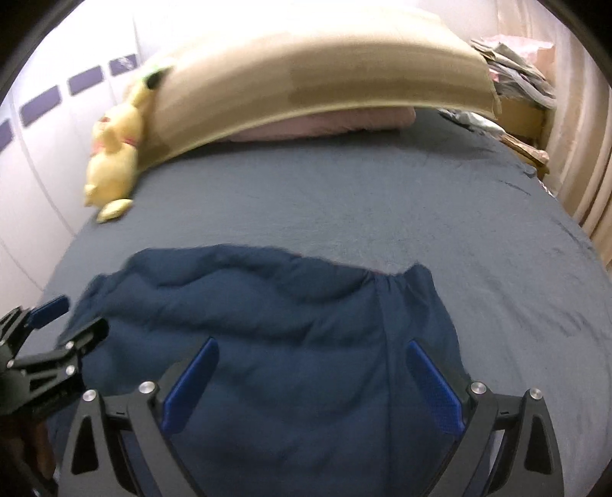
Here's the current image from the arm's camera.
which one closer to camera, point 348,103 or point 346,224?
point 346,224
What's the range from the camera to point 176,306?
approximately 160 mm
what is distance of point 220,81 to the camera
approximately 387 mm
